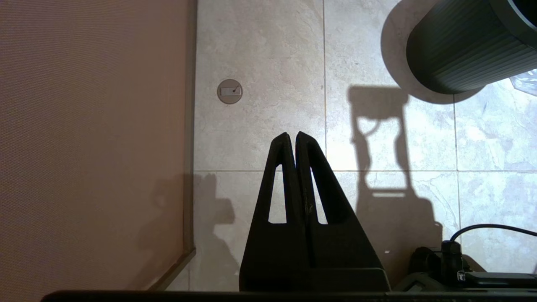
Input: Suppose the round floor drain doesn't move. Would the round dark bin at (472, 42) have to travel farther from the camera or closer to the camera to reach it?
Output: farther
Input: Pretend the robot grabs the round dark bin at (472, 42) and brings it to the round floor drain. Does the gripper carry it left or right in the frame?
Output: left
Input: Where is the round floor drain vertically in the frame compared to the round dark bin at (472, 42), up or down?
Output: down
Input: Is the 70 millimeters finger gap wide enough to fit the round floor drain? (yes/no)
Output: yes
